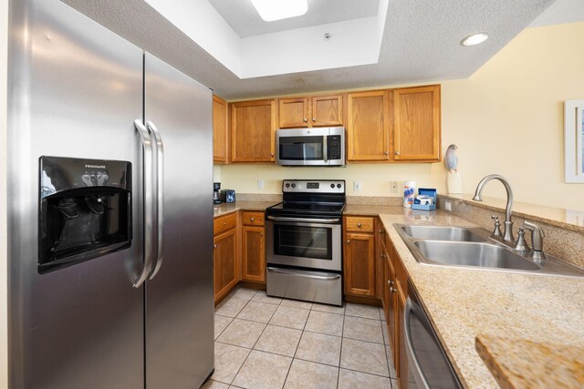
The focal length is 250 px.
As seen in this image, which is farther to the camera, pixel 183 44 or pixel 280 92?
pixel 280 92

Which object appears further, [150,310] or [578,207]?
[578,207]

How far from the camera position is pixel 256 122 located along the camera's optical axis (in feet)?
9.41

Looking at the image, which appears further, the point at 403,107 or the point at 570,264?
the point at 403,107

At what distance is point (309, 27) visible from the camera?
2373 millimetres

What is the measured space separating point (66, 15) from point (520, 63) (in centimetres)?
349

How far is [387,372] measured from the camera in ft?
5.08

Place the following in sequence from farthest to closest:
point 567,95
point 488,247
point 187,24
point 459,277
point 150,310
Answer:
1. point 567,95
2. point 187,24
3. point 488,247
4. point 150,310
5. point 459,277

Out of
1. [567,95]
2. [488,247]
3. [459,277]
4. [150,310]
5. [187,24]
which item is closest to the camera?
[459,277]

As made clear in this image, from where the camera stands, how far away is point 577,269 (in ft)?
3.05

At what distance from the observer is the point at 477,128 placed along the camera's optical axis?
2580 millimetres

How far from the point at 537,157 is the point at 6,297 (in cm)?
368

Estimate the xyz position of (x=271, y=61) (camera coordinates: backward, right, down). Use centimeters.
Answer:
(-245, -20, -131)

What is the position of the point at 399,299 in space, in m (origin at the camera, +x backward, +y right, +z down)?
(-1.24, 0.53, 0.52)

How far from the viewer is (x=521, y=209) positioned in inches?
56.1

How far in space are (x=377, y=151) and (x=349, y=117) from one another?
457 mm

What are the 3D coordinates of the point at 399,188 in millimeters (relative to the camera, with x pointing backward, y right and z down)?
(-2781, 1191, -71)

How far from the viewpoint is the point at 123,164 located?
0.91m

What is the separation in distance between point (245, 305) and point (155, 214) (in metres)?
1.66

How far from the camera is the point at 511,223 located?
4.21ft

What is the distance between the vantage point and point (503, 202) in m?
1.78

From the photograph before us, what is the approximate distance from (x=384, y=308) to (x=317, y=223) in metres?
0.89

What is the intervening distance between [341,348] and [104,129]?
1.88 meters
